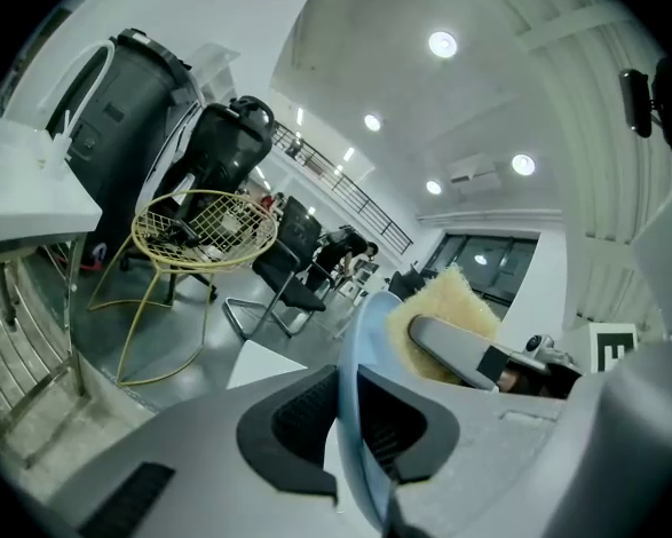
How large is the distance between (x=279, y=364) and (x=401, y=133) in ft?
19.892

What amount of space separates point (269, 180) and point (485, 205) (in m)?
6.424

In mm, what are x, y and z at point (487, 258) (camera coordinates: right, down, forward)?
(4119, -356, 3836)

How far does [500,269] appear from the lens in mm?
3342

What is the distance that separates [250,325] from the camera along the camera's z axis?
112.8 cm

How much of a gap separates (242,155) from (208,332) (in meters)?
0.918

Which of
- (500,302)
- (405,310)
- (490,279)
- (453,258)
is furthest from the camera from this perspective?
(453,258)

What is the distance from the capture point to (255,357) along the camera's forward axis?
30.8 centimetres

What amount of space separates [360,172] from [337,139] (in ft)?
4.458

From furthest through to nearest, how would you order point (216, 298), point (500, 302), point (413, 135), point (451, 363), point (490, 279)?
point (413, 135) → point (490, 279) → point (500, 302) → point (216, 298) → point (451, 363)

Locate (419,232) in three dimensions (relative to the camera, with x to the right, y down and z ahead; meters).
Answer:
(3.158, -1.402, 6.154)

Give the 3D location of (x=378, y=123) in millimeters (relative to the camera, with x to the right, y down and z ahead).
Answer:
(1136, -4085, 3993)

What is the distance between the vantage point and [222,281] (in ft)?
4.603

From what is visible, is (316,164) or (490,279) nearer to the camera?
(490,279)

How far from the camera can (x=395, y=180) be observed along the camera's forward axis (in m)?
5.672

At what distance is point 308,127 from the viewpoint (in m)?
4.895

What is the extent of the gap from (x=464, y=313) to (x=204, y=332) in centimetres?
93.5

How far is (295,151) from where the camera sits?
4999mm

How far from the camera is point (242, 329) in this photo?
3.247 feet

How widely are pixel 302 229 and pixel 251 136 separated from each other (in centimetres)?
75.2

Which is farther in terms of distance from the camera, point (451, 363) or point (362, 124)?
point (362, 124)

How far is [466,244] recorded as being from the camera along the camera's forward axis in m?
4.644
